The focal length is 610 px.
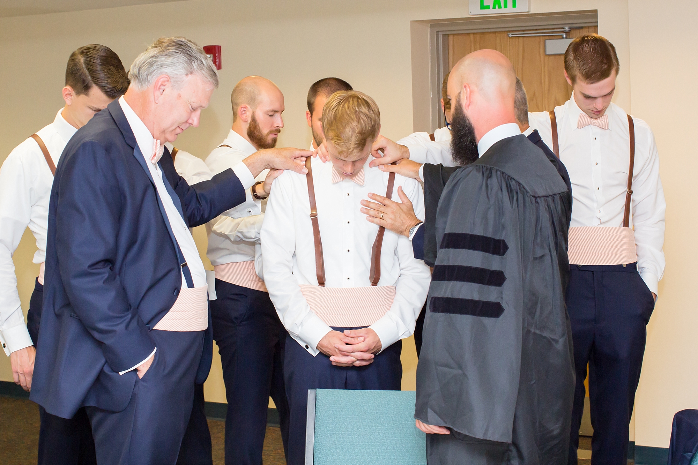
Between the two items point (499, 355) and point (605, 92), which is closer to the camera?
point (499, 355)

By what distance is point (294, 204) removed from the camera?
231 cm

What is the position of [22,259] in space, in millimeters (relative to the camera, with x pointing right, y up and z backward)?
(-2443, -198, -4594)

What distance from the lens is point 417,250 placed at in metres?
2.27

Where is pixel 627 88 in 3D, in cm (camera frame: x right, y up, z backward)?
(155, 80, -341)

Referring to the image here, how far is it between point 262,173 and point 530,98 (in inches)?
80.0

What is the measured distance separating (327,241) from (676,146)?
82.8 inches

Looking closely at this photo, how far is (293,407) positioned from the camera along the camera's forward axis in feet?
7.60

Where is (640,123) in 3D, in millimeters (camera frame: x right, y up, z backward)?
(1316, 493, -2773)

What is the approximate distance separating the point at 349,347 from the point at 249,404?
920mm

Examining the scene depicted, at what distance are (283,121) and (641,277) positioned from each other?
2360 mm

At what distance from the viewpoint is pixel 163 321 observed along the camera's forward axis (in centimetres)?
184

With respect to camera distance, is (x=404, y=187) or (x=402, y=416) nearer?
(x=402, y=416)

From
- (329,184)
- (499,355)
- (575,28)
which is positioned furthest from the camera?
(575,28)

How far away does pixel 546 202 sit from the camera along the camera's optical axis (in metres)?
1.76

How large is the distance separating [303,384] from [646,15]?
2618 mm

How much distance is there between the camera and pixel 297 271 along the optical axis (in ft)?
7.65

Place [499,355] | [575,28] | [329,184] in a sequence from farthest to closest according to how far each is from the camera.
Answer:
[575,28] > [329,184] > [499,355]

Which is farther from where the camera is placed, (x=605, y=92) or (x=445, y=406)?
(x=605, y=92)

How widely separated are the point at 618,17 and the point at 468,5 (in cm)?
85

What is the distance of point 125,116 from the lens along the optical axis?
1.88 m

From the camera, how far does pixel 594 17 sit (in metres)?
3.71

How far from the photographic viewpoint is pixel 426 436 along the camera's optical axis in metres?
1.79
